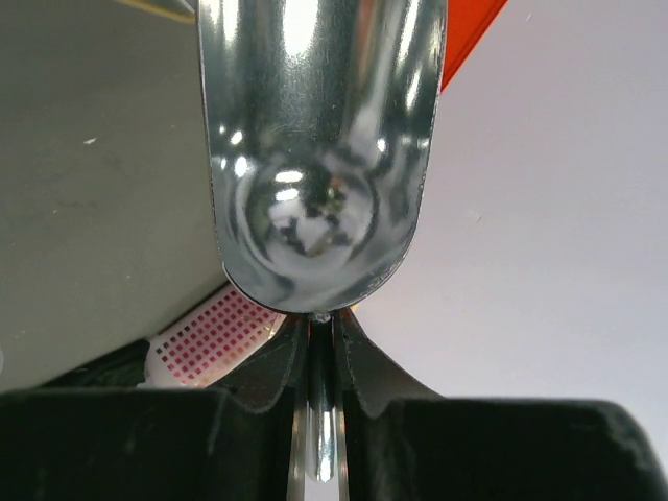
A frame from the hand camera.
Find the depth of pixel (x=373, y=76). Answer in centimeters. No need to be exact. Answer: Its depth is about 10 cm.
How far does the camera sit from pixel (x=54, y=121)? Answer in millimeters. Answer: About 194 mm.
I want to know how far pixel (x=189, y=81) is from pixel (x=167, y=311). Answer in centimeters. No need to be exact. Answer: My estimate is 32 cm.
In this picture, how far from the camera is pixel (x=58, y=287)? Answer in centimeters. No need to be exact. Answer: Estimated at 30 cm.
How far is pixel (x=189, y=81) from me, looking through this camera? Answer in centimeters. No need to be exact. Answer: The camera is 24 cm from pixel (x=189, y=81).
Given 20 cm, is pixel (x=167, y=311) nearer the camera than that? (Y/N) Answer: N.
